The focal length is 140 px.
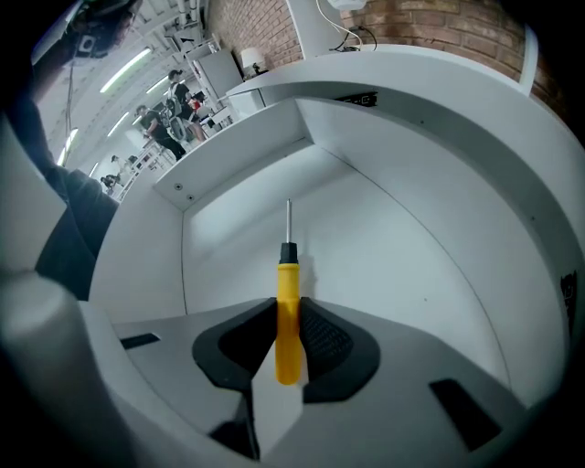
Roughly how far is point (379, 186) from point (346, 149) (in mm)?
66

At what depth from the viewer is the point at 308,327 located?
0.292 feet

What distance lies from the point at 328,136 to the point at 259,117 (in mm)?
122

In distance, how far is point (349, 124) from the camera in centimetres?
12.8

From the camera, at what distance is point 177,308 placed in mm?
134

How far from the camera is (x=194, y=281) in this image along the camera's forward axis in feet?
0.528

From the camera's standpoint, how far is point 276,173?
21.1 centimetres

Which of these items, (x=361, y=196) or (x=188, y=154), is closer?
(x=361, y=196)

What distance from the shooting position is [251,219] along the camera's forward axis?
180 mm

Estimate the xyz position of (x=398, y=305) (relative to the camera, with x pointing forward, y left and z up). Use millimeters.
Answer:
(91, -88, -60)

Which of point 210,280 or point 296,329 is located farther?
point 210,280

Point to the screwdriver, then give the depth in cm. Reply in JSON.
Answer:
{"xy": [289, 321], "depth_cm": 10.1}

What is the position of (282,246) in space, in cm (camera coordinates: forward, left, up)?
(12.3, 0.9, -1.1)

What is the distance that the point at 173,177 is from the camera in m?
0.192

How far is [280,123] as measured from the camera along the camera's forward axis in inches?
8.32

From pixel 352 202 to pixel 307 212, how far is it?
5.3 centimetres

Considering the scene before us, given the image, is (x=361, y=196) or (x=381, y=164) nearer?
(x=381, y=164)
